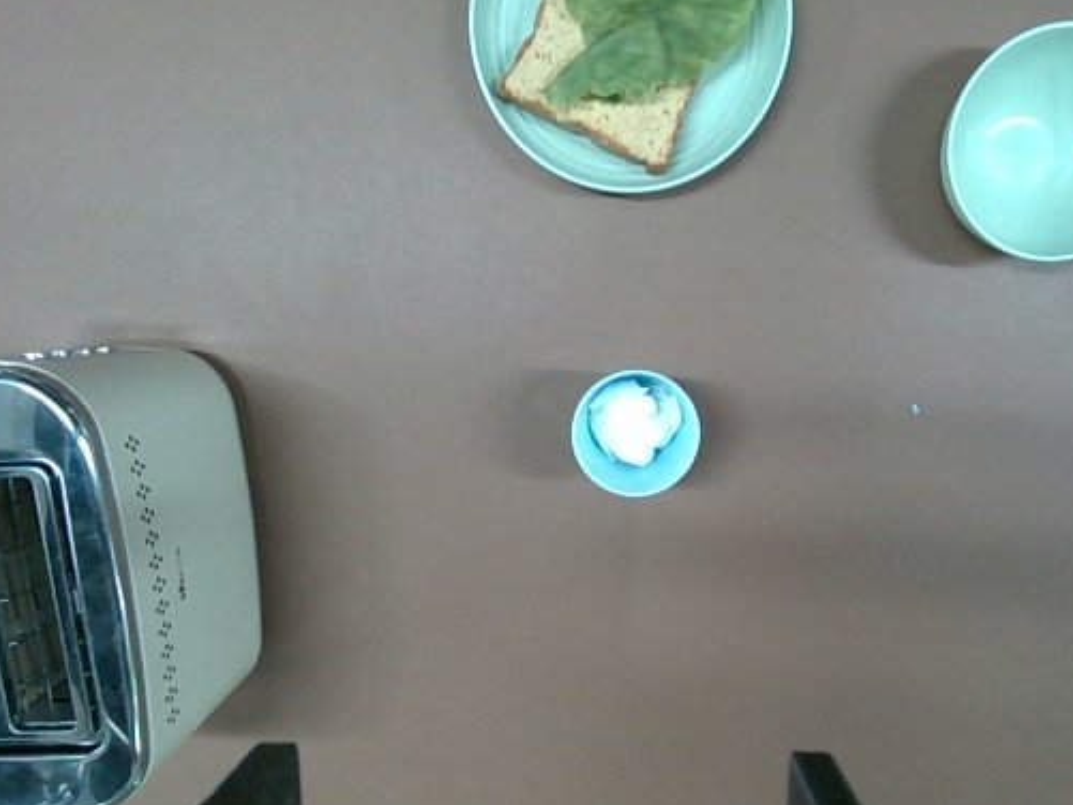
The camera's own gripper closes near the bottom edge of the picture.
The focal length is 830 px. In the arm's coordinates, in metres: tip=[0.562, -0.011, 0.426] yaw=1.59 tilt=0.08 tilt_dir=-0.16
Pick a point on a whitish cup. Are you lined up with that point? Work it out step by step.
Whitish cup: at (637, 433)
Spot straight below the gripper: (592, 469)
Gap right in the image ≈ 0.031 m
Gap up in the image ≈ 0.029 m
Image right, in the arm's axes = (cos(yaw), sin(yaw)) = (cos(1.59), sin(1.59)) = (-0.019, 1.000)
Image up, in the arm's axes = (-sin(yaw), cos(yaw)) = (-1.000, -0.019)
Move = gap right × image right + gap up × image up = 0.031 × (-0.019, 1.000) + 0.029 × (-1.000, -0.019) = (-0.030, 0.030) m
Target = tip + move = (0.562, -0.011) + (-0.030, 0.030) = (0.532, 0.019) m
Distance to move = √((-0.030)² + 0.030²) = 0.042 m
Lined up (within 0.02 m)? 0.042 ≥ 0.02, so no
